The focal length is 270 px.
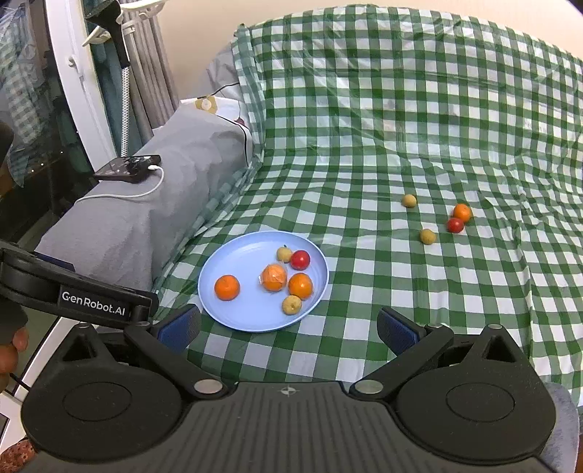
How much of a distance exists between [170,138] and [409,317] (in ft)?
1.89

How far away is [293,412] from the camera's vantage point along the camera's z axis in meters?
0.05

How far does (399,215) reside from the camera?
50.6 cm

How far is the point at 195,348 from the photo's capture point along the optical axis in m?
0.35

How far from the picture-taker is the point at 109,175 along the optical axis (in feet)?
1.38

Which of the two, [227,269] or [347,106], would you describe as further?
[347,106]

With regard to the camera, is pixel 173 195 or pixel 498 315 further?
pixel 173 195

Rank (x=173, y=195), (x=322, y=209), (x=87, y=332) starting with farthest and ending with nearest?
(x=322, y=209) > (x=173, y=195) > (x=87, y=332)

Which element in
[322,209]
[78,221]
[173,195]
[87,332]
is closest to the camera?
[87,332]

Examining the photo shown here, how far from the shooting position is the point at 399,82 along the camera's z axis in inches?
22.47

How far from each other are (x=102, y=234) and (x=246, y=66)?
575mm

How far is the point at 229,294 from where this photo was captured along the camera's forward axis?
1.266 feet

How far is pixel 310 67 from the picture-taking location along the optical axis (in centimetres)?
62.1

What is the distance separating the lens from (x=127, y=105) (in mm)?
672

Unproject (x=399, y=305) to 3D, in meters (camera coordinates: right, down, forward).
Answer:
(0.155, 0.088, 0.357)

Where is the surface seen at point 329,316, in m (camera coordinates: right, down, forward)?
(0.054, 0.100, 0.363)

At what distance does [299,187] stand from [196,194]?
0.23 metres

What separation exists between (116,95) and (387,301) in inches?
41.81

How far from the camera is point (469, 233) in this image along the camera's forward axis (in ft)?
1.44

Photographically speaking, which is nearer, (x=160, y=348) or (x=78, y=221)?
(x=160, y=348)

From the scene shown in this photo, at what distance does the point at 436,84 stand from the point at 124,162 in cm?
75.7

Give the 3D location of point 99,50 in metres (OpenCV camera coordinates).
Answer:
(-0.700, -0.709, 0.619)

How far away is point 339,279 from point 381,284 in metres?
0.07
